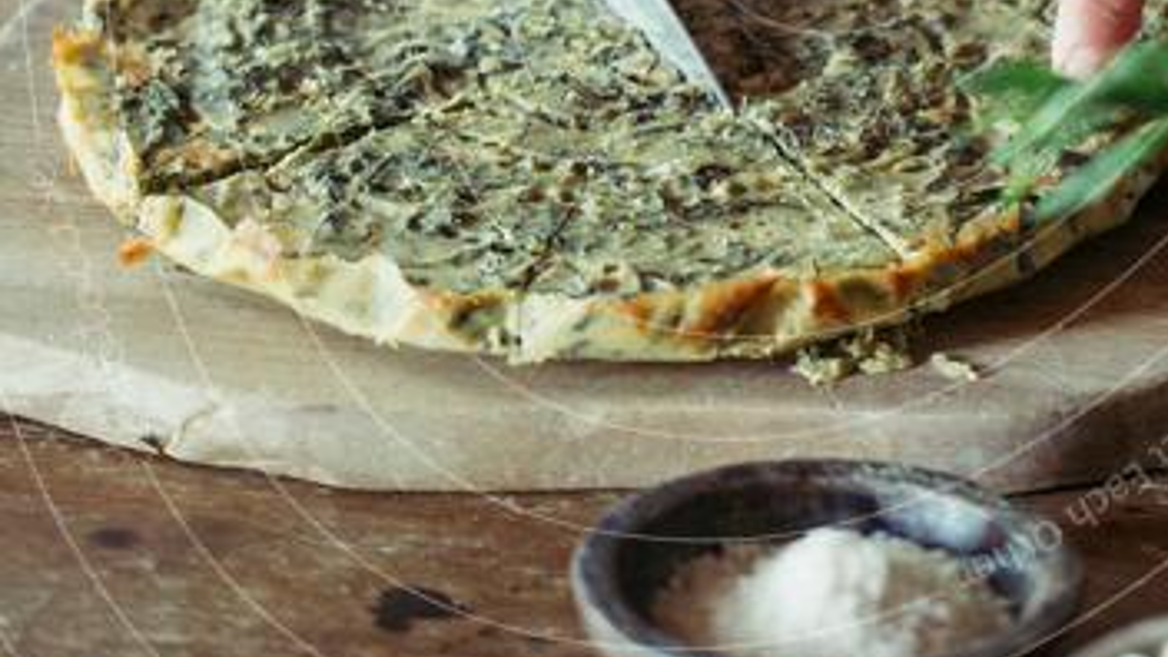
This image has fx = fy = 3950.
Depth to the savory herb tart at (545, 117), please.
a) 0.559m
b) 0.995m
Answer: b
